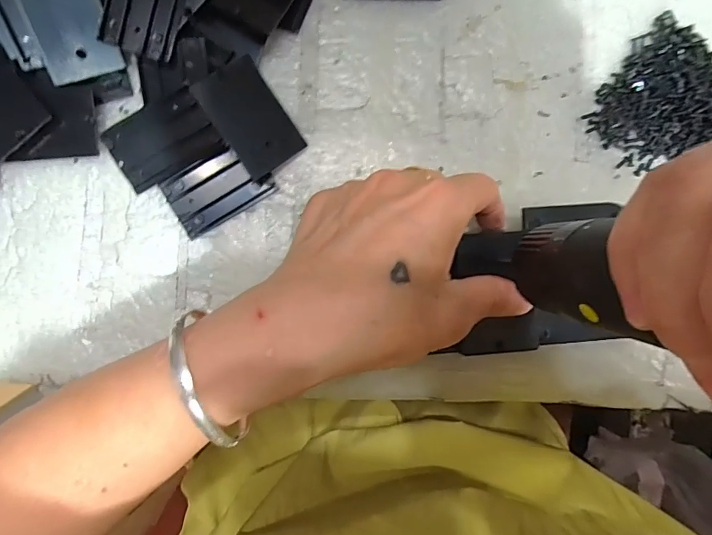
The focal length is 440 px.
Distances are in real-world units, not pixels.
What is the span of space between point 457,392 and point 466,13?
0.692 ft

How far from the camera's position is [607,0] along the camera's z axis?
25.0cm

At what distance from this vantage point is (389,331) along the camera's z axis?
0.160 m

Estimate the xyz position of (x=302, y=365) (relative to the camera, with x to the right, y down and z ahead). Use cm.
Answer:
(-1.9, 3.4, 15.5)

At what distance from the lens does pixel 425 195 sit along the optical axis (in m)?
0.173

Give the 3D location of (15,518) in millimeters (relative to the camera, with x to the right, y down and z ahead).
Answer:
(-127, 93, 160)

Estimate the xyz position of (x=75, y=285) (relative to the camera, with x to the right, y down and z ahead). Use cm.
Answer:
(-14.9, 0.9, 22.2)

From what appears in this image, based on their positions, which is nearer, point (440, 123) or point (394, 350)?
point (394, 350)

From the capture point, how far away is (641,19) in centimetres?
25.3

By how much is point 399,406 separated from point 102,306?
21.1 cm

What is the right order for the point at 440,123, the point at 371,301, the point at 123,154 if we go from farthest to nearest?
the point at 440,123
the point at 123,154
the point at 371,301

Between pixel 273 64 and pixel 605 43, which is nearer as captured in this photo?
pixel 273 64

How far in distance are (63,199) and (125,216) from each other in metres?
0.033

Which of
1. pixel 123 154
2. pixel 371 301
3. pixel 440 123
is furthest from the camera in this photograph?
pixel 440 123

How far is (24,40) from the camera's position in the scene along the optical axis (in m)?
0.198

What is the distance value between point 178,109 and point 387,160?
0.112 m

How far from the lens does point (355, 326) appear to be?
0.510 feet

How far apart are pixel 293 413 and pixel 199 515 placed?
0.328 feet

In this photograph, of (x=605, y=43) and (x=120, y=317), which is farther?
(x=605, y=43)

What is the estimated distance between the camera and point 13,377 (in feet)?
0.729

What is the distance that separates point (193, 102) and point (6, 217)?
0.387 ft

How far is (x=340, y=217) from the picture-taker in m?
0.181

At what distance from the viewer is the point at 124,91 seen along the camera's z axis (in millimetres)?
221
